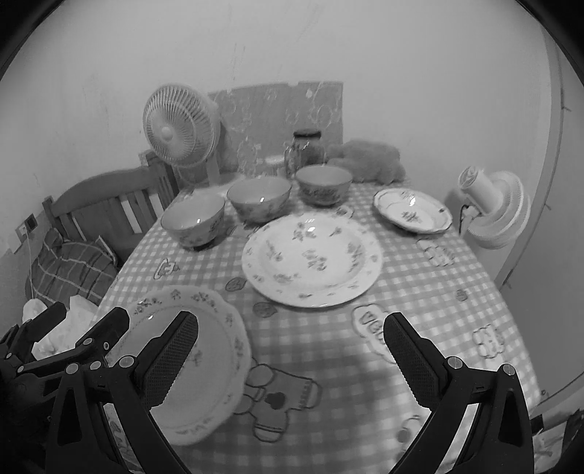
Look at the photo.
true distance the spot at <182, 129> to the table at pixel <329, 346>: 46.9cm
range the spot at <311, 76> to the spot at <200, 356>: 67.1cm
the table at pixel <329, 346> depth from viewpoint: 24.0cm
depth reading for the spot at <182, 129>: 37.8cm
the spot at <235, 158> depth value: 63.9cm
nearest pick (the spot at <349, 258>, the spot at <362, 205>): the spot at <349, 258>
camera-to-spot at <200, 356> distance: 23.1cm
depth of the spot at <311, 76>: 47.7cm
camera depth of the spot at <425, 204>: 44.0cm
